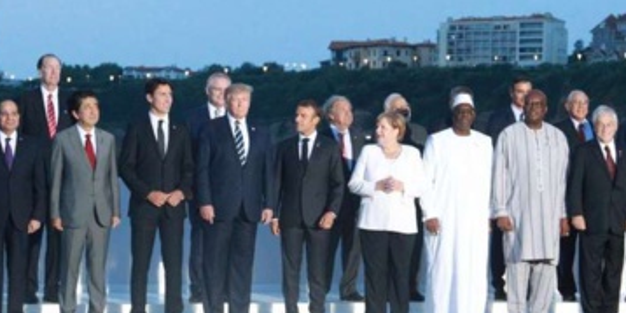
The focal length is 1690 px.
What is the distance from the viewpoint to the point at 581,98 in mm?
12007

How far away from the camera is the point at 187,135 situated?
10.8m

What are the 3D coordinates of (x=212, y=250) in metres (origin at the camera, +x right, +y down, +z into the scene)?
(-0.65, 0.61, 10.89)

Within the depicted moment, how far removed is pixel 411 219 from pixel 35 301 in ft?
8.69

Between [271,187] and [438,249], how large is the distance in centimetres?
118

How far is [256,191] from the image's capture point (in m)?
10.9

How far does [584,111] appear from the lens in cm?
1206

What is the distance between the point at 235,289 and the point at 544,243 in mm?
2047

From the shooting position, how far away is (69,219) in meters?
10.4

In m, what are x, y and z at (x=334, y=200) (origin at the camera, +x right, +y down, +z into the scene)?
(0.14, 0.29, 11.01)

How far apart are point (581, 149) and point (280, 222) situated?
206cm

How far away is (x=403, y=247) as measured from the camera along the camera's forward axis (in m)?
10.9

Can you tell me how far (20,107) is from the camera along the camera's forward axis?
37.0 ft

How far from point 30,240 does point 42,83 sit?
1.06 metres

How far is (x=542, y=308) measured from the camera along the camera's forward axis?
11.4 meters

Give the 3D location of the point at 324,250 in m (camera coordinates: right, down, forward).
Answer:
(0.07, 0.62, 11.07)

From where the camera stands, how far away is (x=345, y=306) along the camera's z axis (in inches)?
467

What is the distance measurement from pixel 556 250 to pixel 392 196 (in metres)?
1.21

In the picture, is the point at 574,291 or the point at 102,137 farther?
the point at 574,291

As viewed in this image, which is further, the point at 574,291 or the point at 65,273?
the point at 574,291
